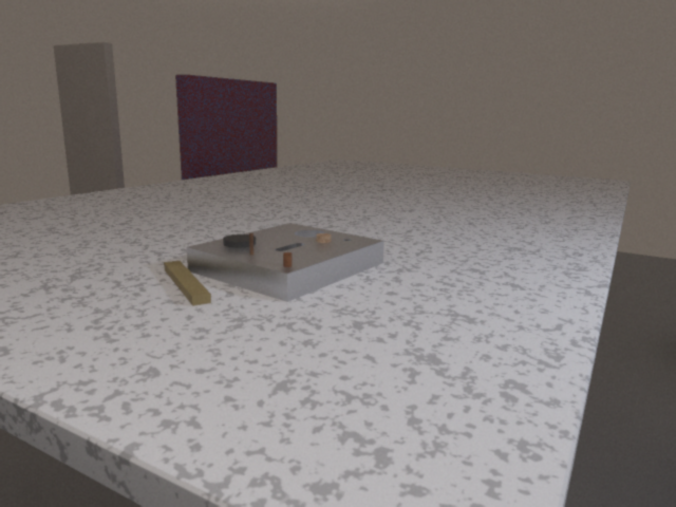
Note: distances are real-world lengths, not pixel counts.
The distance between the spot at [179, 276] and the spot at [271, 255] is 0.100 m.
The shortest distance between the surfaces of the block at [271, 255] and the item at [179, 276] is 0.005 m.
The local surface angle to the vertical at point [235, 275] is 0 degrees.
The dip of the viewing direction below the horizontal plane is 15 degrees.
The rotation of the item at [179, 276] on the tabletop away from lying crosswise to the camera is 60 degrees.
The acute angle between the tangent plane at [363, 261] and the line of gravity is 0 degrees.
